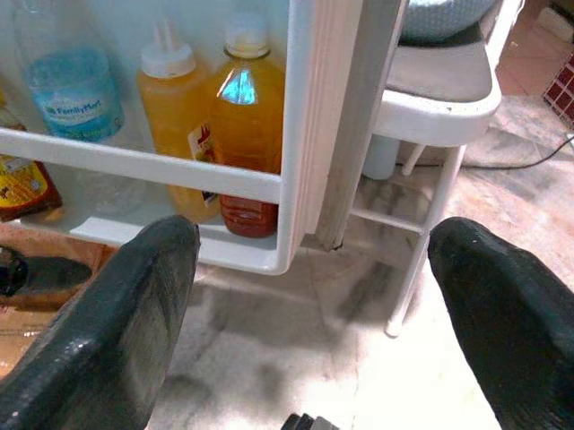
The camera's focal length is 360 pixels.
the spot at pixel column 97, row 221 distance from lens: 378 mm
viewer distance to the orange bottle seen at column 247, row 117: 265 mm
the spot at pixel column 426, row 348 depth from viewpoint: 640 mm
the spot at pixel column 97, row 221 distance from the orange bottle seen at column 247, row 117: 218 mm
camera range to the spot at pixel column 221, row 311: 658 mm
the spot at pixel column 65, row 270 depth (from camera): 567 mm
